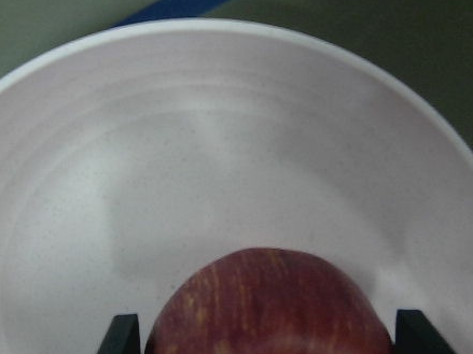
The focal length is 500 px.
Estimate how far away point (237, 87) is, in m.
0.149
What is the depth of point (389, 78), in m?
0.136
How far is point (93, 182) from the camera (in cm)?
16.3
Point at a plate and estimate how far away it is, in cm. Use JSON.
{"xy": [148, 151], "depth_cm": 16.1}
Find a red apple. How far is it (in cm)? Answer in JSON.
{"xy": [269, 329], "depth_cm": 12.4}
